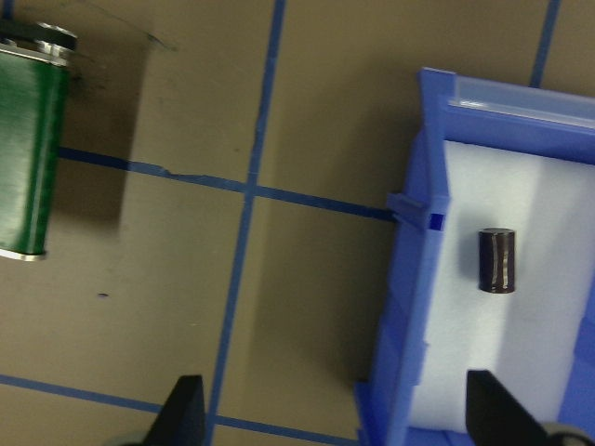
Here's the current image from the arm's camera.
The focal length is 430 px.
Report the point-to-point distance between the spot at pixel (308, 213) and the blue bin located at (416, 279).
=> roughly 5.5 in
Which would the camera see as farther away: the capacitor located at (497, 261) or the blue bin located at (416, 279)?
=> the capacitor
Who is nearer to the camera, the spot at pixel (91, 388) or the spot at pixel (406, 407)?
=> the spot at pixel (406, 407)
